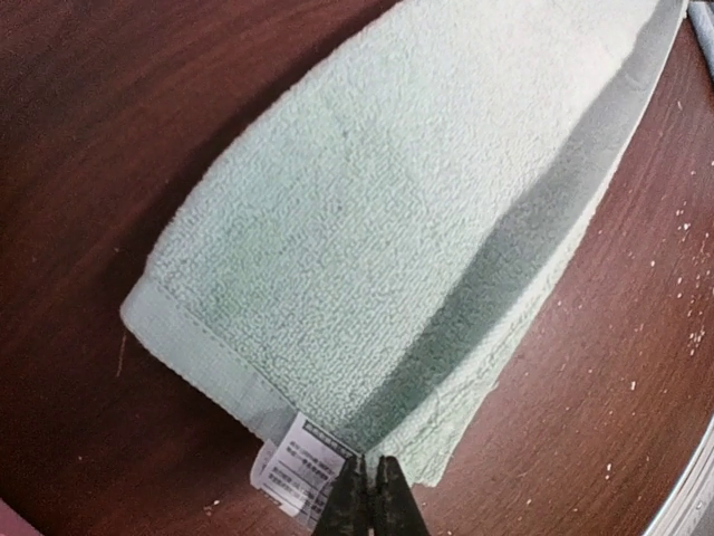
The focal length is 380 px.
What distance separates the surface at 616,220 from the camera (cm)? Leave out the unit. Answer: 16.6
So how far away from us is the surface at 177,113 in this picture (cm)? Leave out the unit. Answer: 10.5
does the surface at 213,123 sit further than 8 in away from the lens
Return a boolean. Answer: False
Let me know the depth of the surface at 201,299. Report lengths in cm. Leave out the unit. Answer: 10.0
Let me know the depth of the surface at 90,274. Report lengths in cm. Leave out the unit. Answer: 9.7
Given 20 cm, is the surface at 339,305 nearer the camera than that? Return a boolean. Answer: True
